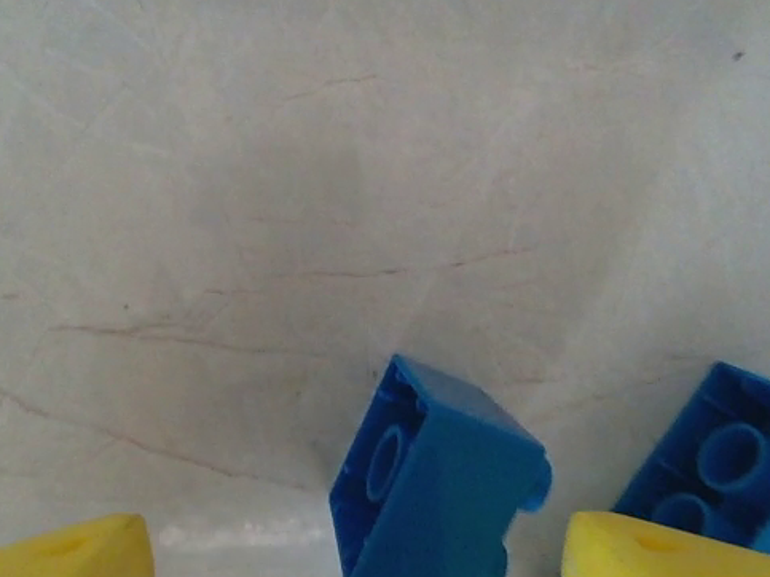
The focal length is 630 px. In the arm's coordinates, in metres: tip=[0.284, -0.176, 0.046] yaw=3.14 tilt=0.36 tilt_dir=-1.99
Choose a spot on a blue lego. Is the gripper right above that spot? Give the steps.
Blue lego: at (432, 490)
Spot straight below the gripper: (356, 546)
Error right in the image ≈ 0.011 m
Error up in the image ≈ 0.010 m
Image right, in the arm's axes = (cos(yaw), sin(yaw)) = (cos(3.14), sin(3.14)) = (-1.000, 0.002)
Image up, in the arm's axes = (-sin(yaw), cos(yaw)) = (-0.002, -1.000)
Move = error right * image right + error up * image up = 0.011 * (-1.000, 0.002) + 0.010 * (-0.002, -1.000) = (-0.011, -0.010) m
New position = tip + move = (0.284, -0.176) + (-0.011, -0.010) = (0.273, -0.186) m
Distance to move = sqrt((-0.011)^2 + (-0.010)^2) = 0.015 m
Lined up (within 0.02 m)? 0.015 < 0.02, so yes
